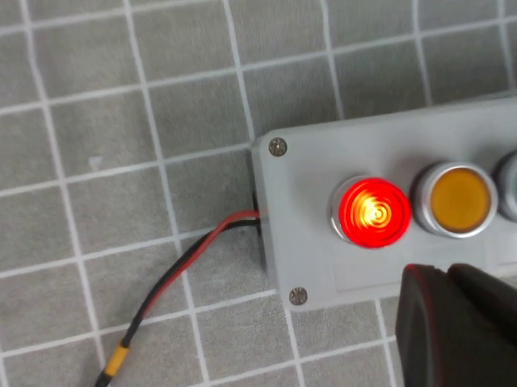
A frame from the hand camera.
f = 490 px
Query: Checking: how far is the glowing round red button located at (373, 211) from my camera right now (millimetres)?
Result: Estimated at 169mm.
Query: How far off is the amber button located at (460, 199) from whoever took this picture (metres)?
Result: Looks like 0.178m.
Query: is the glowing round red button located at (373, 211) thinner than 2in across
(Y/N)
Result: Y
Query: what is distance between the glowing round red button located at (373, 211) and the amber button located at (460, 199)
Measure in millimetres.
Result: Best guess: 35mm.
